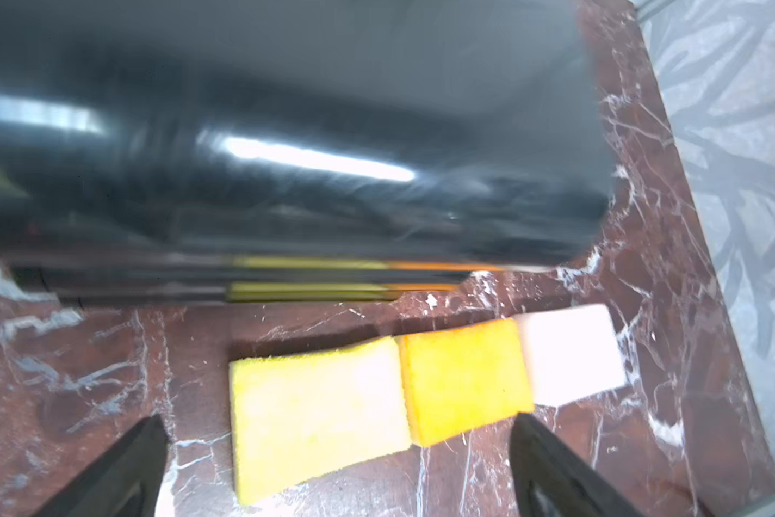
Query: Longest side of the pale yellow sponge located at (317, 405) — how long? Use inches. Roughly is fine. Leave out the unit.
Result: 5
